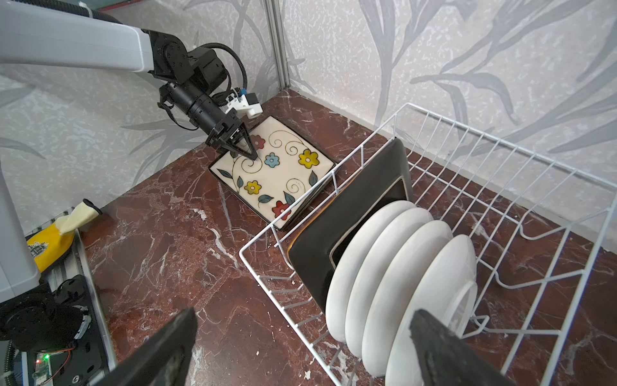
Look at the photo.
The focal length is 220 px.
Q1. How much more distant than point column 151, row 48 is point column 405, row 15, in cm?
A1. 9.5

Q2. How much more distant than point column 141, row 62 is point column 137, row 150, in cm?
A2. 27.5

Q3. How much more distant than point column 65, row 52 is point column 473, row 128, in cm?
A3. 17.4

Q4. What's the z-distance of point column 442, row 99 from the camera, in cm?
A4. 47.1

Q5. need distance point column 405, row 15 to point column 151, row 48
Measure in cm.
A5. 46.7

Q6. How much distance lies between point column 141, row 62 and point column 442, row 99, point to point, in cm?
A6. 56.9

